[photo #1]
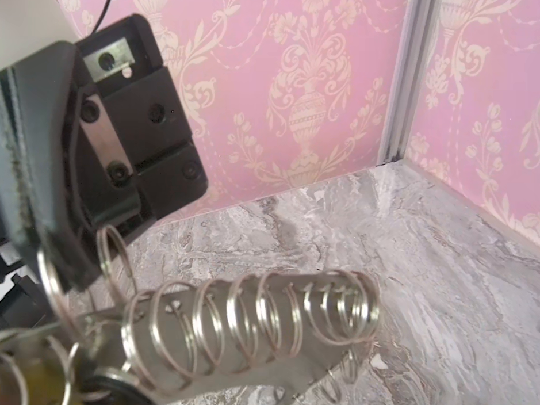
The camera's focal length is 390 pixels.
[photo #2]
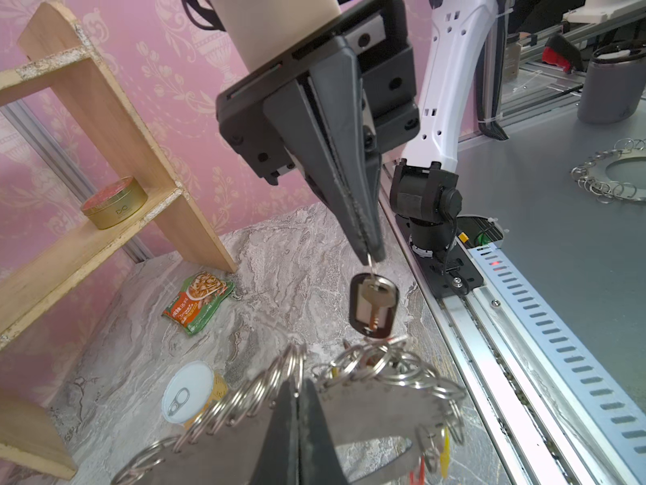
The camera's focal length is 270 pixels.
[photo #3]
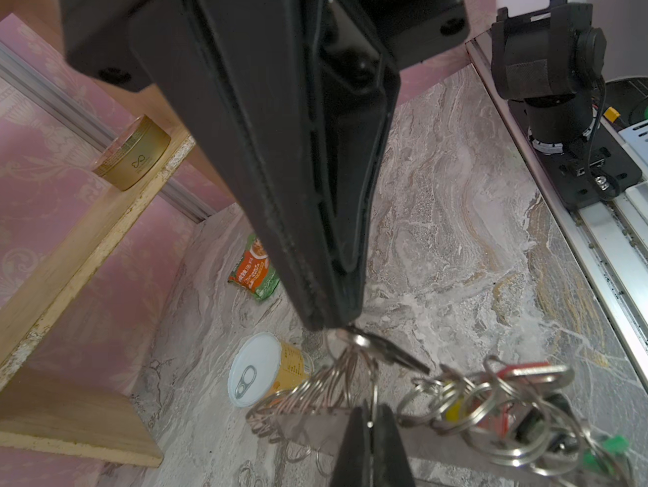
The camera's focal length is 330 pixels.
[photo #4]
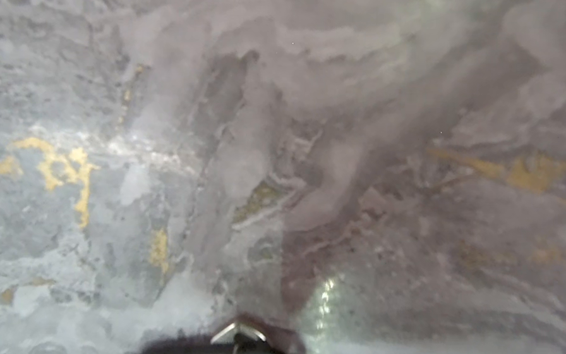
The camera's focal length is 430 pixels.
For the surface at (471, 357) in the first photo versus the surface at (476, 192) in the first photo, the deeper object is the surface at (476, 192) in the first photo.
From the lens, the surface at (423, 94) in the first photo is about 88.2 cm away.
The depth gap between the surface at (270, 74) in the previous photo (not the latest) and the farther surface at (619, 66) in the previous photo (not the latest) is 27.8 cm.
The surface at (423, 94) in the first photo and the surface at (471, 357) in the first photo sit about 51.4 cm from each other.
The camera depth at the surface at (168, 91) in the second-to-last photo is 8.1 cm.
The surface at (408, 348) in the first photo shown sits 53.8 cm from the camera.
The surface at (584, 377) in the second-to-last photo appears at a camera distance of 23.8 cm.
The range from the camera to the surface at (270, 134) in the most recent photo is 8.7 cm.
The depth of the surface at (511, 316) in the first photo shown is 58.9 cm.
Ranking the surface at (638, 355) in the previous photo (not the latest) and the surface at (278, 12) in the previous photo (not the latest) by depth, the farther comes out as the surface at (638, 355) in the previous photo (not the latest).
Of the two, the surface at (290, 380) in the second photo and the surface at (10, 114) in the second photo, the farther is the surface at (10, 114) in the second photo.
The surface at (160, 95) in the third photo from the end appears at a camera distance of 57.8 cm.
